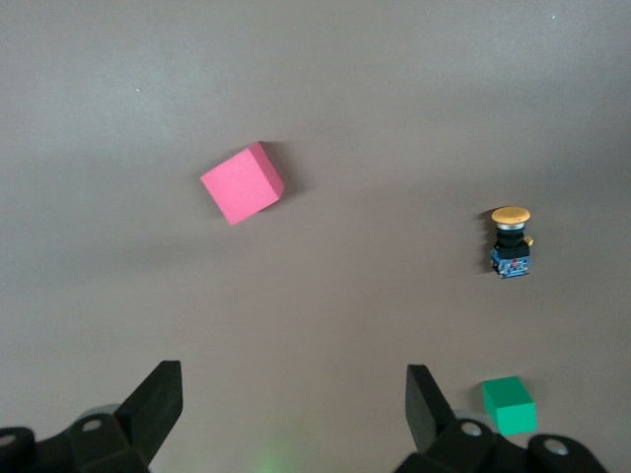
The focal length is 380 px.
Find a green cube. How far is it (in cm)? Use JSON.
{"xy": [509, 405], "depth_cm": 48.6}
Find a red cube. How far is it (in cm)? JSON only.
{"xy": [243, 183], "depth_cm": 38.3}
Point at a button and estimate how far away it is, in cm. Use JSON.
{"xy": [510, 242], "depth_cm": 43.1}
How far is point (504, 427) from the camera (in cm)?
49.2
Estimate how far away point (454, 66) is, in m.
0.393
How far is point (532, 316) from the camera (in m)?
0.495
